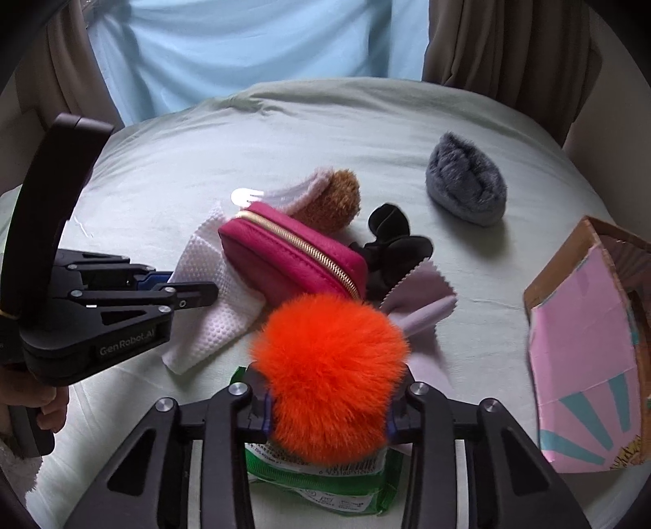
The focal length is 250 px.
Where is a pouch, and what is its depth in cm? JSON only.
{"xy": [283, 259], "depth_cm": 14.1}
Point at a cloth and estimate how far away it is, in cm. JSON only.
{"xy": [462, 179], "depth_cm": 17.6}
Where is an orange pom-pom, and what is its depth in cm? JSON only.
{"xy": [328, 355], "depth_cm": 8.6}
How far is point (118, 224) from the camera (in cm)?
23.7
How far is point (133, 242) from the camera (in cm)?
21.7
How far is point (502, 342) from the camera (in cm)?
14.7
